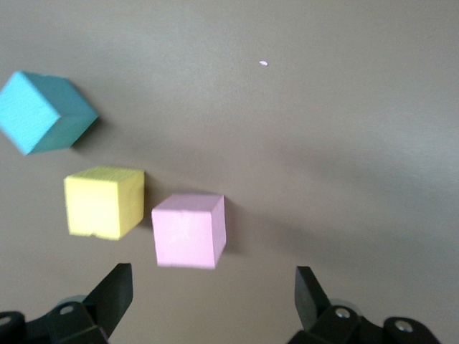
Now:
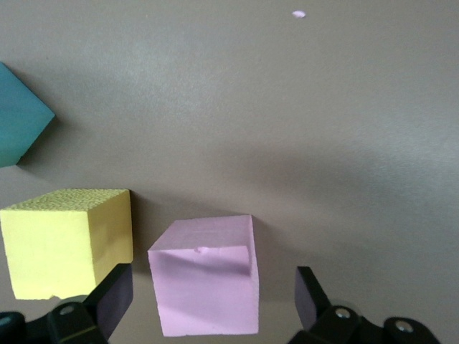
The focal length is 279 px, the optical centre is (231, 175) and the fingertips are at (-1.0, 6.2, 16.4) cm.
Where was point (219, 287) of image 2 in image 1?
[193, 236]
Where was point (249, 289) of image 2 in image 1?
[210, 239]
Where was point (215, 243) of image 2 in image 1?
[193, 209]
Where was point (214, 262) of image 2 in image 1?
[190, 221]
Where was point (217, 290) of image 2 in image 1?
[191, 239]
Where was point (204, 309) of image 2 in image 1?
[183, 249]
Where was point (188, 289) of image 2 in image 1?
[174, 236]
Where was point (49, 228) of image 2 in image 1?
[94, 191]
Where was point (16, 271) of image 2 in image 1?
[71, 216]
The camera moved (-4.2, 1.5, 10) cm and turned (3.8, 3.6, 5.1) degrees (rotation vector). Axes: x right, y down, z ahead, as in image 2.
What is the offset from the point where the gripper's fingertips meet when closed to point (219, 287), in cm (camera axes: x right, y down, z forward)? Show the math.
In image 1: (193, 236)
Lens distortion: small
Without the rotation = (193, 236) rotated by (-3.8, -3.6, -5.1) degrees = (181, 260)
Parallax in x = 181 - 219 = -38 px
Pixels from centre = 181 - 231 = -50 px
Depth = (focal length * move right - pixels from centre * move ahead) / parallax = (279 * (-4.2) - (-50) * 10) / (-38) = (-1171.8 - (-500)) / (-38) = -671.8 / (-38) = 17.7 cm
Right of the camera = (x - centre x) * depth / focal length = (219 - 231) * 17.7 / 279 = -0.8 cm
Down from the camera = (y - centre y) * depth / focal length = (287 - 175) * 17.7 / 279 = 7.1 cm
Offset = (right, down, depth) - fingertips = (-0.8, 7.1, 17.7) - (-1.0, 6.2, 16.4) = (0.2, 0.9, 1.3) cm
If I closed now, would that point be between the fingertips? maybe
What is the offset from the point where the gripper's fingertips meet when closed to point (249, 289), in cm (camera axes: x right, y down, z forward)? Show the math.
In image 1: (210, 239)
Lens distortion: small
Without the rotation = (210, 239) rotated by (-3.8, -3.6, -5.1) degrees = (199, 262)
Parallax in x = 199 - 249 = -50 px
Pixels from centre = 199 - 231 = -32 px
Depth = (focal length * move right - pixels from centre * move ahead) / parallax = (279 * (-4.2) - (-32) * 10) / (-50) = (-1171.8 - (-320)) / (-50) = -851.8 / (-50) = 17.0 cm
Right of the camera = (x - centre x) * depth / focal length = (249 - 231) * 17.0 / 279 = 1.1 cm
Down from the camera = (y - centre y) * depth / focal length = (289 - 175) * 17.0 / 279 = 6.9 cm
Offset = (right, down, depth) - fingertips = (1.1, 6.9, 17.0) - (-1.0, 6.2, 16.4) = (2.1, 0.7, 0.6) cm
If I closed now, would that point be between the fingertips? maybe
